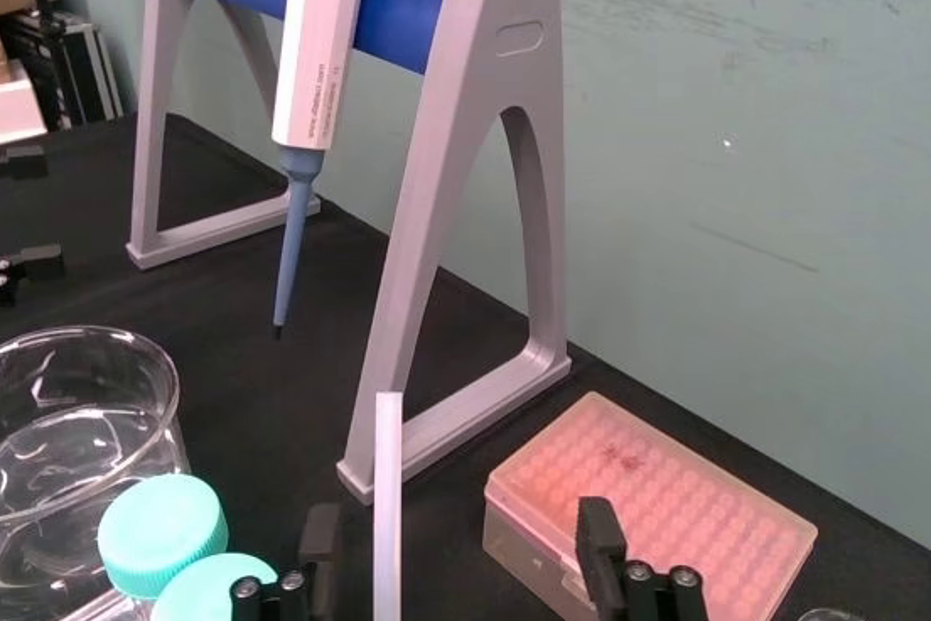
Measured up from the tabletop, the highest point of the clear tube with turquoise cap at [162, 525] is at 0.123 metres.
